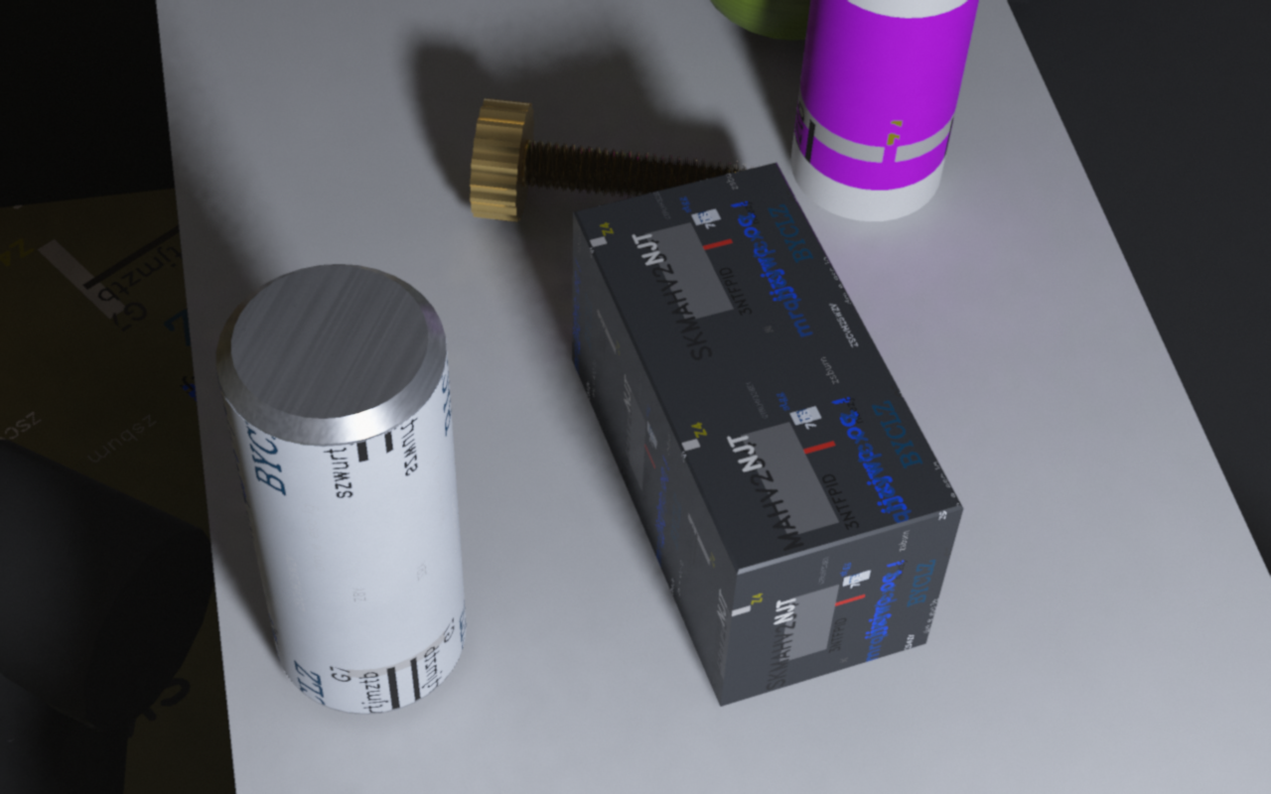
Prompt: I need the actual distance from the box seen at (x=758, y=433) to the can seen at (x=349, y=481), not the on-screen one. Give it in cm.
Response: Approximately 11.9 centimetres.

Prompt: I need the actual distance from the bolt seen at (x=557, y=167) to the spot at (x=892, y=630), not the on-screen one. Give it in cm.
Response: Approximately 19.1 centimetres.

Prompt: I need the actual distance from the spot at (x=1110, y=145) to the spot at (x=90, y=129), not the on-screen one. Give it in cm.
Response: Approximately 173.6 centimetres.

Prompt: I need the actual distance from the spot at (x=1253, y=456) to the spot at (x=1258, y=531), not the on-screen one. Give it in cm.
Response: Approximately 10.4 centimetres.

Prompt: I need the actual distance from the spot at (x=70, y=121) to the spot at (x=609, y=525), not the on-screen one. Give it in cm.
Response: Approximately 70.0 centimetres.

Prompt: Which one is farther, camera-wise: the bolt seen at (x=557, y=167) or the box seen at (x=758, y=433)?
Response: The bolt.

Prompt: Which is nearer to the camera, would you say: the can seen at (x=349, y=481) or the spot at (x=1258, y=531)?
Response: The can seen at (x=349, y=481).

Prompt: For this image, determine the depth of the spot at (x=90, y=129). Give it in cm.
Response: Approximately 120.7 centimetres.

